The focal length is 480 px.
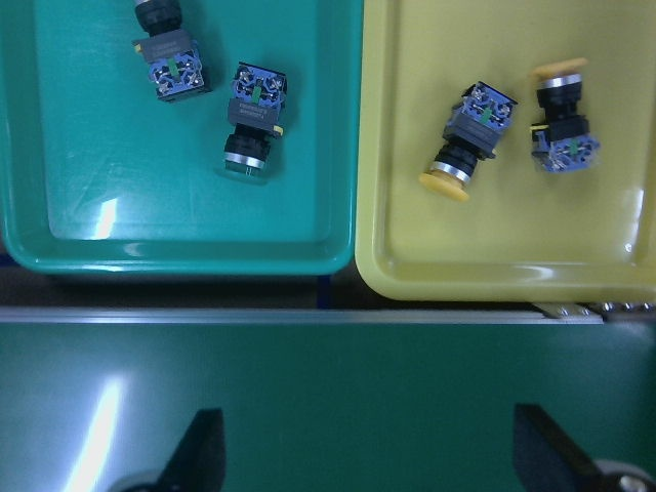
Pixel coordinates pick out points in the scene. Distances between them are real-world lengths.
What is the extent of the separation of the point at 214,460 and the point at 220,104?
0.271 meters

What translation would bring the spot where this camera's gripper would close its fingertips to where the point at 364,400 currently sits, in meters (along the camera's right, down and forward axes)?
(0.011, 0.045, 0.157)

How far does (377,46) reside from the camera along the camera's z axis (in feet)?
1.040

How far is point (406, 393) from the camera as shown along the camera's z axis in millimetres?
318

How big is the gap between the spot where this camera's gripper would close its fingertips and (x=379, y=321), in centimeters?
15.3

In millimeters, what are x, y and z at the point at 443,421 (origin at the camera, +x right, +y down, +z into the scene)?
(77, 119, 323)

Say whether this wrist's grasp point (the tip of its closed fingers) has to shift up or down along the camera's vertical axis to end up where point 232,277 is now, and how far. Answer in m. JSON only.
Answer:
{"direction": "up", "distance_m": 0.034}

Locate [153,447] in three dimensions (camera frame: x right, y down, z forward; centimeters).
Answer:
(-11.7, 13.4, 31.5)

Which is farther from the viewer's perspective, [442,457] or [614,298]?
[614,298]

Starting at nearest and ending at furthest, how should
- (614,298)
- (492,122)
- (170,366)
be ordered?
(170,366) < (492,122) < (614,298)

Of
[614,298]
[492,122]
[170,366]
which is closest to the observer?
[170,366]

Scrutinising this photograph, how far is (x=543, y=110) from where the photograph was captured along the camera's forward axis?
357 mm

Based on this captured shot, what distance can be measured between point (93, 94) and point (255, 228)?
0.148 m

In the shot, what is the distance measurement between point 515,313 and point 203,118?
0.262 metres

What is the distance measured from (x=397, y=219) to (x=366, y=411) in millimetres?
142

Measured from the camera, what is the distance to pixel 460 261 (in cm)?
37.4

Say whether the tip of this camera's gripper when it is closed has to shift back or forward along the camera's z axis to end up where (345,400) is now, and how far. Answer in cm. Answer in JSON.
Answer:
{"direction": "forward", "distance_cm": 15.7}

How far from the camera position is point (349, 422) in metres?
0.319

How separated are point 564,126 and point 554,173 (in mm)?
45

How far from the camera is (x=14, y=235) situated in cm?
33.3

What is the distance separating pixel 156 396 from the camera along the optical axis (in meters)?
0.310

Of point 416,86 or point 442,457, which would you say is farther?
point 416,86

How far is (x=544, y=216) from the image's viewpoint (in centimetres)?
37.1

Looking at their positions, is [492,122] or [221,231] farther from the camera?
[221,231]

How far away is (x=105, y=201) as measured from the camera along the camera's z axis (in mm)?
353

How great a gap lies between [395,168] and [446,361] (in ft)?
0.473

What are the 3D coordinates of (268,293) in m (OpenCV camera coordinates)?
(-0.049, 0.037, 0.372)
